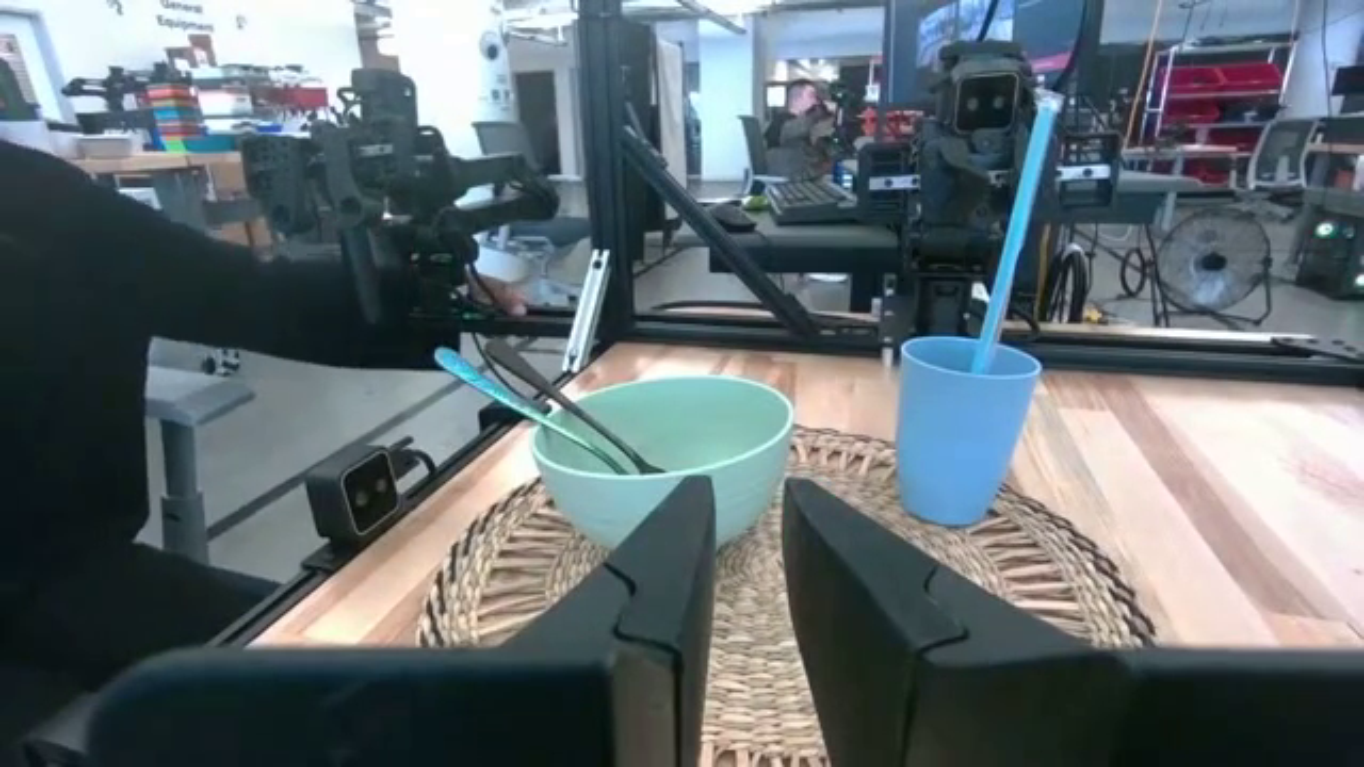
Q: Starting from the centre of the picture, which direction leads toward the cup, left or right?
A: Right
Q: If the image centre were the origin and the x-axis pointed left, would the cup's x value be negative or positive?
A: Negative
